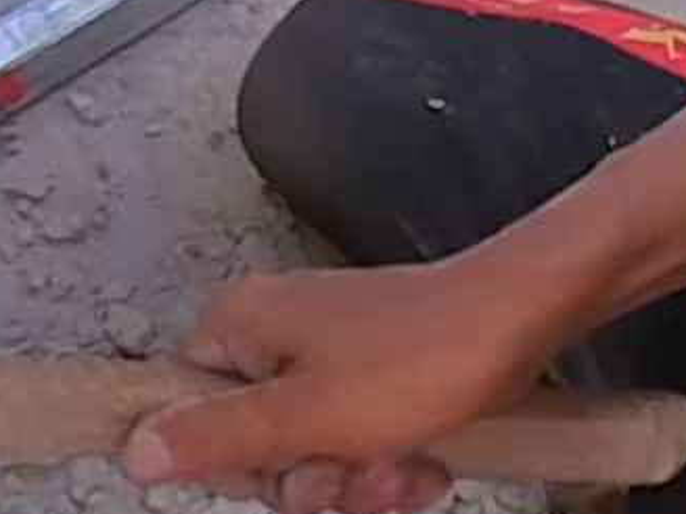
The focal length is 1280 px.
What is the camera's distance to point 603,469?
0.442 metres

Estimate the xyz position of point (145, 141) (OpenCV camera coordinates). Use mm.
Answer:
(-107, -63, 691)

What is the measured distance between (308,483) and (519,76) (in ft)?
0.684

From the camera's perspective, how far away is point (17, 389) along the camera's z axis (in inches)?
15.19

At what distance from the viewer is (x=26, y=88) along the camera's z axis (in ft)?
2.240

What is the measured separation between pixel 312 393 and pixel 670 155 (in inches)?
5.26

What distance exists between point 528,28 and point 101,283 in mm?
258

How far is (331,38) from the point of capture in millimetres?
582

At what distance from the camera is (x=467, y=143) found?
1.774 feet

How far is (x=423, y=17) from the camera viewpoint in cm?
56.1

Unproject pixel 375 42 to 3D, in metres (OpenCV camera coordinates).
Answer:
(0.014, -0.096, 0.566)

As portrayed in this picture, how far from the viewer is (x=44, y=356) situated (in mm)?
636

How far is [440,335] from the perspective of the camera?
0.380m

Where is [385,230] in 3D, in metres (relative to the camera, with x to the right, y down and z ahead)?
(0.019, -0.011, 0.554)

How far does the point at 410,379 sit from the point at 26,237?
0.339 m

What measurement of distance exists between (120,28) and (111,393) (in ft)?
1.154

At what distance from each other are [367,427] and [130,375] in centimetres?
7.5

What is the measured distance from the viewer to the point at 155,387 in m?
0.395
